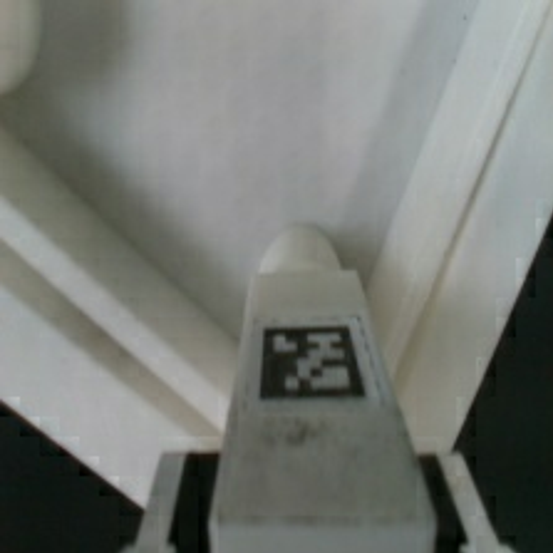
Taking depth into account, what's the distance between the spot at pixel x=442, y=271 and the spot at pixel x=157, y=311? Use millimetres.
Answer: Around 86 mm, point to point.
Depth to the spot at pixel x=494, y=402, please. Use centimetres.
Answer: Somewhere near 15.0 cm.
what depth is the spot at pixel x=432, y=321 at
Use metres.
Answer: I'd estimate 0.115 m.
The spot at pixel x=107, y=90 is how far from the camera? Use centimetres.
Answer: It's 12.8 cm away.
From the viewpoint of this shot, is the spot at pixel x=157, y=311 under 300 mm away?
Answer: yes
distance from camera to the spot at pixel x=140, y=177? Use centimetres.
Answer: About 13.3 cm.
